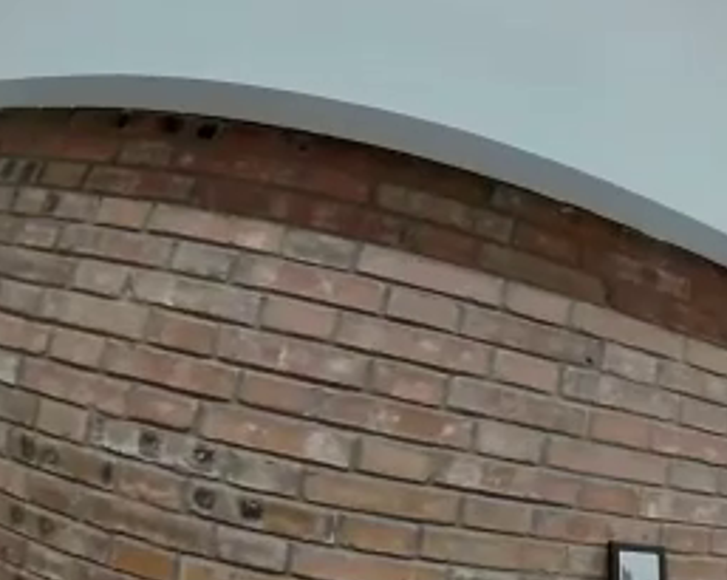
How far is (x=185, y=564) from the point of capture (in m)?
0.59

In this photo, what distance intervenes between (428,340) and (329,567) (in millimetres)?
374

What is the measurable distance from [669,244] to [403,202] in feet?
1.62

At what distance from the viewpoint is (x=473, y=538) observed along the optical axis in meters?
0.55

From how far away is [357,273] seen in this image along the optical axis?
698mm

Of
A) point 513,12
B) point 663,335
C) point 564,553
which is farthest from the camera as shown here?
point 513,12

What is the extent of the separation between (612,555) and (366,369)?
50.0cm

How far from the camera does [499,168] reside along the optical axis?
64.9 centimetres

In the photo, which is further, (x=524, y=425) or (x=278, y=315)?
(x=278, y=315)

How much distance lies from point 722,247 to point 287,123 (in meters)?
0.74

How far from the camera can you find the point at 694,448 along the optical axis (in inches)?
21.70

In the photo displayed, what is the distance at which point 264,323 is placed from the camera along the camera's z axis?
687 mm

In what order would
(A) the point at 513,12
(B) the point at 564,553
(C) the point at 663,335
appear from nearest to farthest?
(B) the point at 564,553, (C) the point at 663,335, (A) the point at 513,12

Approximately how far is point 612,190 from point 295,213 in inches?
19.53

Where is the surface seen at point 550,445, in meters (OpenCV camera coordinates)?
(0.280, 0.238, 0.584)

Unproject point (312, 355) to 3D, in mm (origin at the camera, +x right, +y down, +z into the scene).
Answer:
(-78, 95, 665)

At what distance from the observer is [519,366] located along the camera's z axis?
2.064ft

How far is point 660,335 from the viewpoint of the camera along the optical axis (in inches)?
24.48

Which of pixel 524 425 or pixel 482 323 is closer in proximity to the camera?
pixel 524 425

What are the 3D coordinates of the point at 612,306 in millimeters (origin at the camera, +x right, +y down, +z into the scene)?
(414, 13, 646)

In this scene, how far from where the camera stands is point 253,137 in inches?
31.22

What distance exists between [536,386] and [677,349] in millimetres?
287
